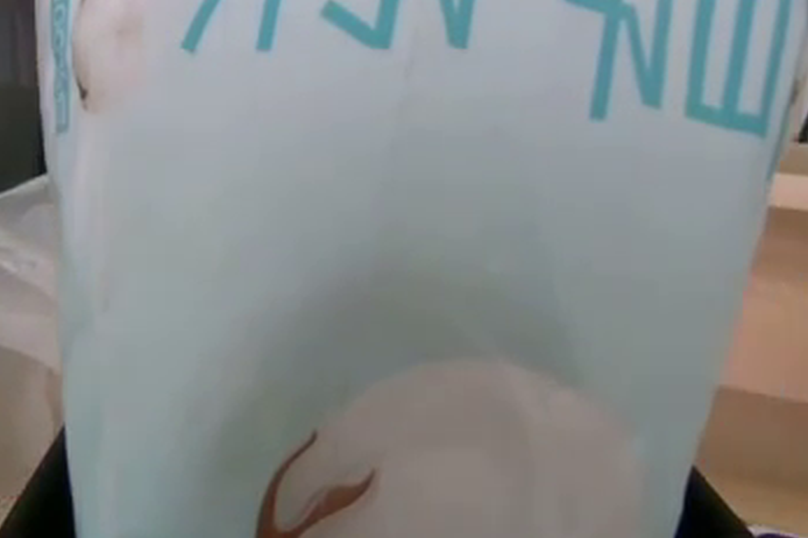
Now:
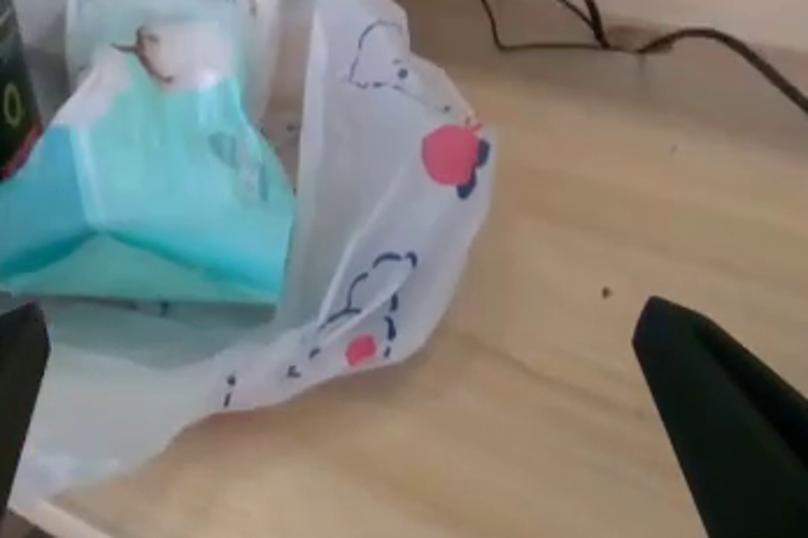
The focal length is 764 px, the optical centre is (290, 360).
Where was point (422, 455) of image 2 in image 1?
out of view
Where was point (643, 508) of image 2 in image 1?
out of view
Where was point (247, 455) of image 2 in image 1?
out of view
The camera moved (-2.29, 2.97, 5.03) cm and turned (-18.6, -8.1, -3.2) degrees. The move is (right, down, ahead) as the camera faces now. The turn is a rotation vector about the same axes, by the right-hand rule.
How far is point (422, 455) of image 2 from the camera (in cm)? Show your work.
Same point in image 1: out of view, so can't triangulate
Depth by eye ≈ 23.6 cm
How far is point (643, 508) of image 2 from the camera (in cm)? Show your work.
Same point in image 1: out of view, so can't triangulate
Depth by eye ≈ 22.2 cm
